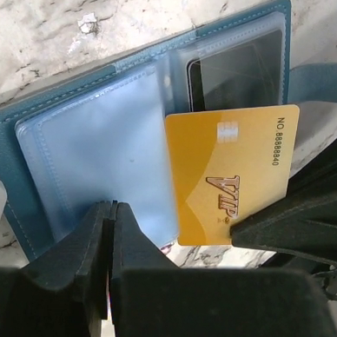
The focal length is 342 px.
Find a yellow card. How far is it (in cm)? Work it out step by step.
Pixel: (228, 172)
Edge pixels: (172, 182), (289, 172)
Apparent size = √((289 - 172)² + (182 - 172)²) = 117 px
Actual size ≈ 5.3 cm
Depth = focal length · actual size / apparent size = 342 · 5.3 / 117 = 15.5 cm
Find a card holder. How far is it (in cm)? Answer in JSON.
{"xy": [3, 142], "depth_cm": 11.9}
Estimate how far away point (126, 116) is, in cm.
13.7
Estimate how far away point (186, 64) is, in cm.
14.2
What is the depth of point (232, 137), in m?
0.15
